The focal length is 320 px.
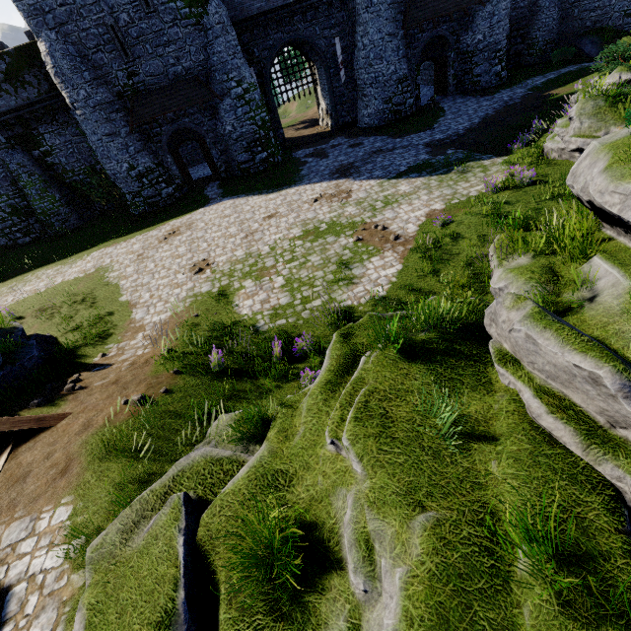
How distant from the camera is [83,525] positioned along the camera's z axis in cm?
493

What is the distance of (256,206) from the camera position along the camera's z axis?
18.0 meters

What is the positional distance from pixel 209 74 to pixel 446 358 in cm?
2440

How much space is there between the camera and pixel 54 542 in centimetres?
485

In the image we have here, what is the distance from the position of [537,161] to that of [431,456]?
1432 cm

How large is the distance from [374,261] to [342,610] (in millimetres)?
9684

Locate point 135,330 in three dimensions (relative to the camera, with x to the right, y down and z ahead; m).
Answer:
(-6.80, 0.58, 11.92)

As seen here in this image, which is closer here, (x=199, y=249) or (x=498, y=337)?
(x=498, y=337)

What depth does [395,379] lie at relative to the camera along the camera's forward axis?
4742 mm

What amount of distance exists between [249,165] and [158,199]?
7166 mm

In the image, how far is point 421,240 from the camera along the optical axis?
11484 millimetres

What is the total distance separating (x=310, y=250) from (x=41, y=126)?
23.3m

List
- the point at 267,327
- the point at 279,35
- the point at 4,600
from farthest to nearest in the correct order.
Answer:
the point at 279,35
the point at 267,327
the point at 4,600

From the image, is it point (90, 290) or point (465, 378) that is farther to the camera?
point (90, 290)

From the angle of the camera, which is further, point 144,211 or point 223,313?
point 144,211

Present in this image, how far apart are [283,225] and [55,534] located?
13.2m

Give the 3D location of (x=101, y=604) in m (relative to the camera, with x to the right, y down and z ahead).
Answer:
(-2.57, 3.47, 3.79)

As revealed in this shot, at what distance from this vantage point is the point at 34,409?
771 centimetres

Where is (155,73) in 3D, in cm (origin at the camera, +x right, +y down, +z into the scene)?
(-1006, -1520, 1981)

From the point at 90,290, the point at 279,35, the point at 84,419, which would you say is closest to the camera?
the point at 84,419

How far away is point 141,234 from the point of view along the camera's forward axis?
63.8 feet

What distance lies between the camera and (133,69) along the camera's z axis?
63.7 ft

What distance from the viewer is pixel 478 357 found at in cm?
521
